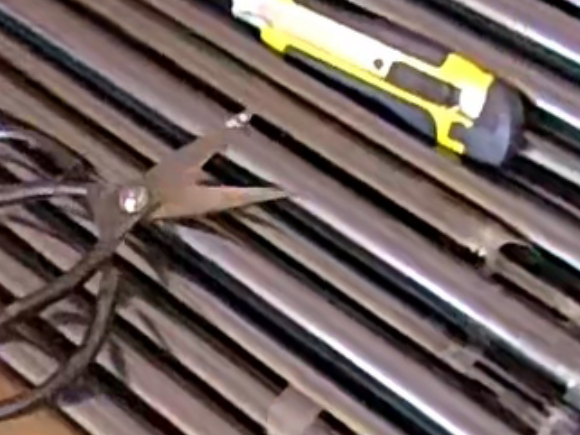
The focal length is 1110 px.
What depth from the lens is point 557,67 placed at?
52.2 centimetres

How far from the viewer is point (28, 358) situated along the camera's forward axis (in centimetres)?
47.5

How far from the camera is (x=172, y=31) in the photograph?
1.868ft

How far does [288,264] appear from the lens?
0.504 m

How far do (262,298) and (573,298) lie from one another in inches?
5.46

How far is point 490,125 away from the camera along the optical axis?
0.503 metres

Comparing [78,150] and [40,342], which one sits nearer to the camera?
[40,342]

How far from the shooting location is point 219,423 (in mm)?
478

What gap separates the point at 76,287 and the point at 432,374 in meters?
0.160

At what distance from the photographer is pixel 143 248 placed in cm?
50.7

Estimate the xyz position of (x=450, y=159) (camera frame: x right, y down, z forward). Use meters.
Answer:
(0.073, -0.026, 0.512)

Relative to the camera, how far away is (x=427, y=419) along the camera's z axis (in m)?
0.481

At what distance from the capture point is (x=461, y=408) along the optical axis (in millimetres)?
476

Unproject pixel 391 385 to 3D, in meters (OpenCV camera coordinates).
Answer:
(0.044, 0.074, 0.486)

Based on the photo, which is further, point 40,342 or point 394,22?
point 394,22

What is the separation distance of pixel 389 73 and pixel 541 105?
0.231 feet

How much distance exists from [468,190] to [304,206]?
0.075m

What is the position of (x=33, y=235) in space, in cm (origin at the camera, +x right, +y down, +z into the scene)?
(-12.4, 0.9, 53.2)

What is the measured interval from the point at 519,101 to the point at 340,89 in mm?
83

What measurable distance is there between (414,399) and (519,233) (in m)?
0.088
